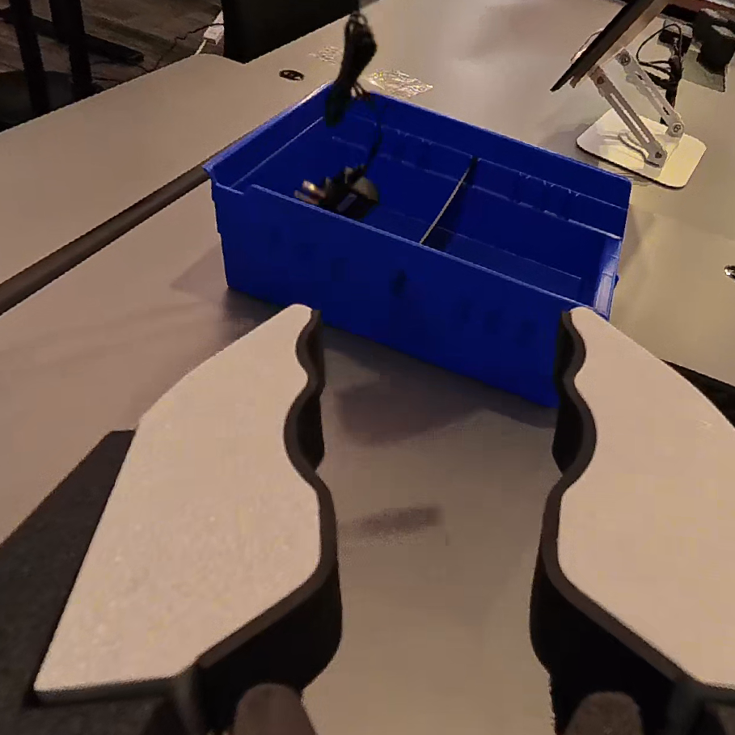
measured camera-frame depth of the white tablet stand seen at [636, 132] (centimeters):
87.8
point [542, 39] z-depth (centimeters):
126.7
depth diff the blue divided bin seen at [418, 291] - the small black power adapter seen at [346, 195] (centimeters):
-8.2
